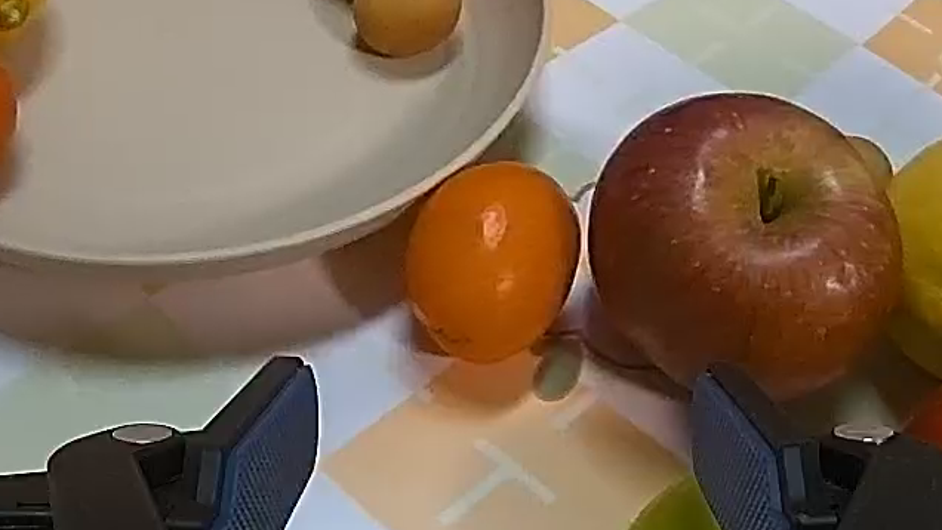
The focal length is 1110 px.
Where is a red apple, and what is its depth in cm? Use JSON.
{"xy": [739, 228], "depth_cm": 20.6}
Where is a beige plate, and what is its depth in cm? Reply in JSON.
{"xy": [205, 114], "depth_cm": 27.6}
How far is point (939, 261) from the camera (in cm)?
22.1
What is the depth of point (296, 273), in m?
0.248
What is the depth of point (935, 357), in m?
0.222
